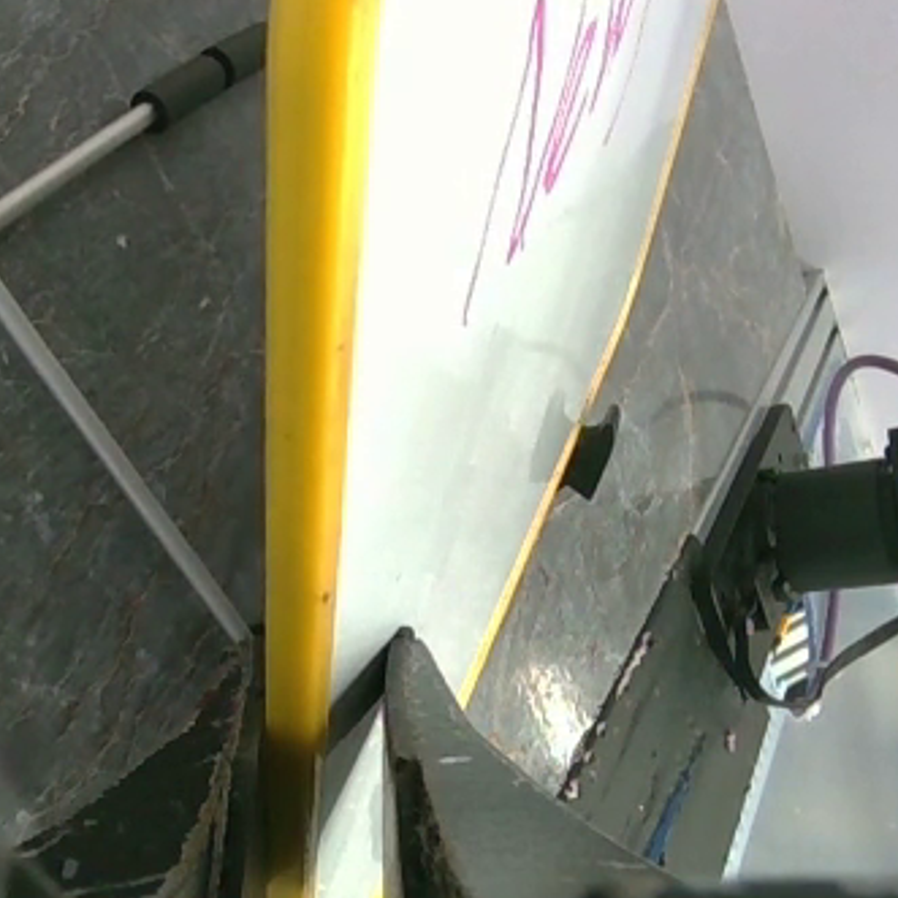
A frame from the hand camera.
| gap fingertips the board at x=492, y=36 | 8.4 centimeters. |
